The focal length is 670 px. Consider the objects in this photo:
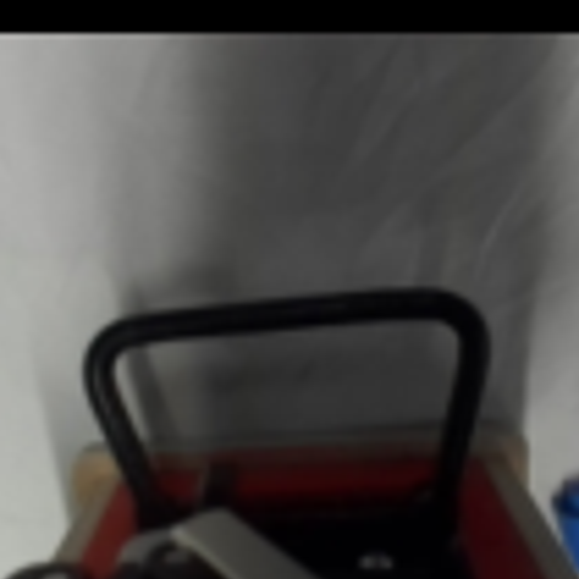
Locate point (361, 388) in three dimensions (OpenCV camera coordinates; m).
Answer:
(0.023, 0.032, 0.215)

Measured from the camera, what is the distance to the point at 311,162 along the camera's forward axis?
0.663 feet

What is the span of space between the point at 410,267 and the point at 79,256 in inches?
3.99

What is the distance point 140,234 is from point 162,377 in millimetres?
46

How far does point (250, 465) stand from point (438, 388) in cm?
6.6

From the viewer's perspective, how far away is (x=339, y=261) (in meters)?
0.208

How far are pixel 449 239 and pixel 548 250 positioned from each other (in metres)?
0.030

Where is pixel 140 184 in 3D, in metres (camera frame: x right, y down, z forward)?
(-0.044, -0.030, 0.203)

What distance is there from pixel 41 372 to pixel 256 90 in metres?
0.110

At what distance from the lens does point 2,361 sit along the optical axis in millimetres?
214

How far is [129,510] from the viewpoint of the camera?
18.0cm

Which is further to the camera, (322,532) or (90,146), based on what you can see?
(90,146)

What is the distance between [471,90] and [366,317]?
2.74 inches

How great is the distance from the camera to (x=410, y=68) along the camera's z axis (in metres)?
0.197

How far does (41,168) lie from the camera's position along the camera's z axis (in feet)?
0.664

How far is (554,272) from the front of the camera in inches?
8.20

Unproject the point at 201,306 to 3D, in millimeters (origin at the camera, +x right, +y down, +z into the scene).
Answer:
(-28, 5, 210)

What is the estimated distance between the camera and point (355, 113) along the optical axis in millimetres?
200

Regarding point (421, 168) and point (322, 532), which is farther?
point (421, 168)

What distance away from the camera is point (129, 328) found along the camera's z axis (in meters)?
0.197
